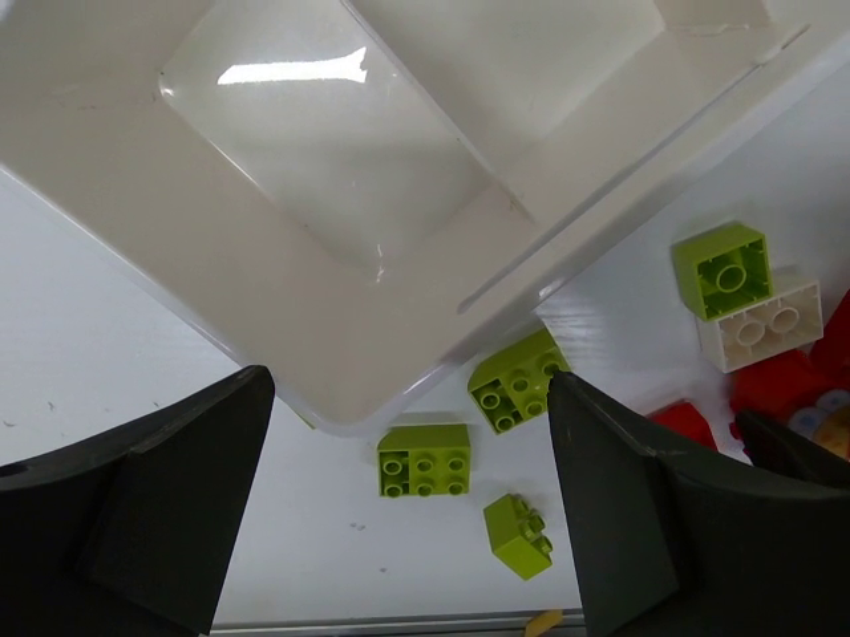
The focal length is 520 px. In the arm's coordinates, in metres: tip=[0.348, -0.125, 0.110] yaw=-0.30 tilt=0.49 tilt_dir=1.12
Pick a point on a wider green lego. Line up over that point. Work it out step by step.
Wider green lego: at (423, 461)
Where the gripper would land: (400, 342)
Gap right in the picture ≈ 0.011 m
Gap up in the picture ≈ -0.090 m
Picture right, in the arm's axes = (cos(yaw), sin(yaw)) = (cos(-0.30), sin(-0.30)) = (0.955, -0.296)
Picture up, in the arm's axes = (-sin(yaw), cos(yaw)) = (0.296, 0.955)
Move = gap right * picture right + gap up * picture up = 0.011 * (0.955, -0.296) + (-0.090) * (0.296, 0.955) = (-0.016, -0.089) m
Target = tip + move = (0.348, -0.125) + (-0.016, -0.089) = (0.332, -0.214) m
Length of the move = sqrt((-0.016)^2 + (-0.089)^2) = 0.090 m
Lined up to begin with (within 0.02 m)? 0.090 >= 0.02, so no
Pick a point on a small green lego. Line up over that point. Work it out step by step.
Small green lego: at (721, 264)
Where the gripper would land: (400, 342)
Gap right in the picture ≈ 0.140 m
Gap up in the picture ≈ 0.010 m
Picture right, in the arm's axes = (cos(yaw), sin(yaw)) = (cos(-0.30), sin(-0.30)) = (0.955, -0.296)
Picture up, in the arm's axes = (-sin(yaw), cos(yaw)) = (0.296, 0.955)
Move = gap right * picture right + gap up * picture up = 0.140 * (0.955, -0.296) + 0.010 * (0.296, 0.955) = (0.137, -0.032) m
Target = tip + move = (0.348, -0.125) + (0.137, -0.032) = (0.485, -0.157) m
Length of the move = sqrt(0.137^2 + (-0.032)^2) = 0.141 m
Lined up to begin with (within 0.02 m)? 0.141 >= 0.02, so no
